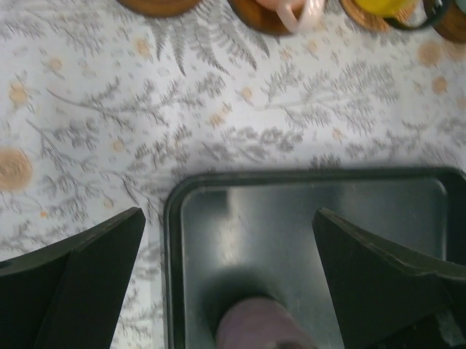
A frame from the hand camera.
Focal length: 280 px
Question: What distance separates the black rectangular tray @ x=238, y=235 from the camera? Give it in metres. Number only.
Answer: 0.288

Question: For alignment with the mauve mug @ x=256, y=323, what lateral step should the arm take? Give it in metres. Number only. Count right as positive.
Answer: +0.022

Question: would 0.08 metres of forward travel leave the gripper short of the pale pink mug @ x=313, y=18
Answer: yes

Question: right shift needed to reach the pale pink mug @ x=313, y=18?
Answer: yes

Question: Is the wooden coaster @ x=374, y=23 within a radius of 0.12 metres around the gripper fingertips?
Answer: no

Question: Lateral offset, tool tip to the black rectangular tray? Give it in metres. Number only. Count right as positive.
Answer: +0.008

